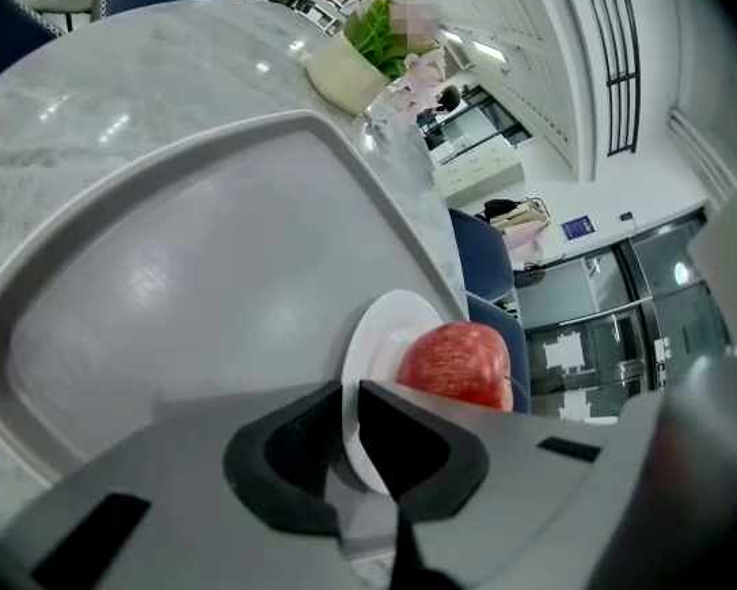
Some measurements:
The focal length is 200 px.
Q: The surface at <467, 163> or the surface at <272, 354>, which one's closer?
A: the surface at <272, 354>
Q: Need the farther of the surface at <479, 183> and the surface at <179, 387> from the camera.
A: the surface at <479, 183>
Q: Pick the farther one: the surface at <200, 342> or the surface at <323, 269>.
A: the surface at <323, 269>
